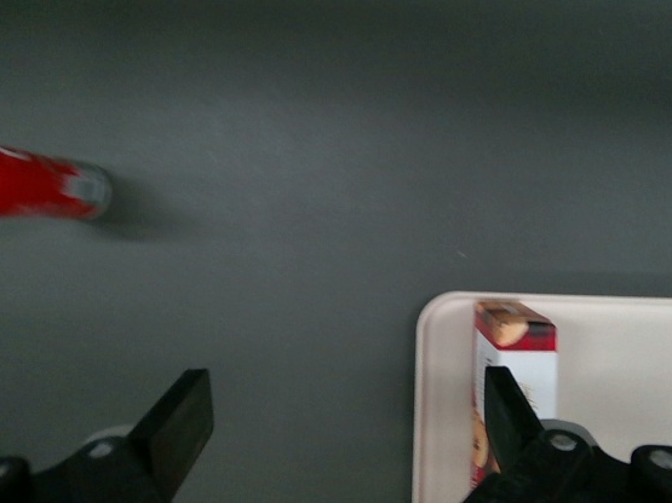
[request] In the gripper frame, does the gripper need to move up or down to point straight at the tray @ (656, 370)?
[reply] down
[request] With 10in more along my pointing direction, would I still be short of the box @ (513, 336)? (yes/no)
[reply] no
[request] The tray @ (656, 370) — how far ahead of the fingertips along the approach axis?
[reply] 21.1cm
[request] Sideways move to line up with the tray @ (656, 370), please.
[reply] right by 24.7cm
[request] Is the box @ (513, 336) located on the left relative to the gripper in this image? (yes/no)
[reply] no
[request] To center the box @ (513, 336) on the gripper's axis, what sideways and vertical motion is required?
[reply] right by 10.2cm, down by 4.9cm
